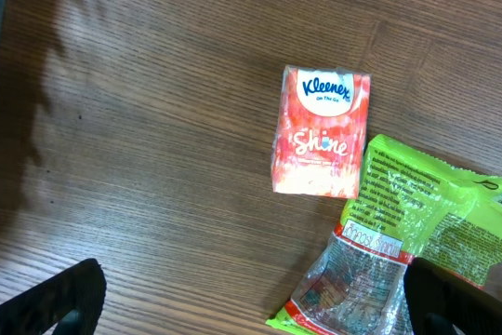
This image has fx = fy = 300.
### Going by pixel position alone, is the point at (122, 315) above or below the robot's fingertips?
Below.

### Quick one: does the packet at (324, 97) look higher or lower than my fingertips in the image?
Higher.

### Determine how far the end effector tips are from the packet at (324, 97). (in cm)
Roughly 11.3 cm.

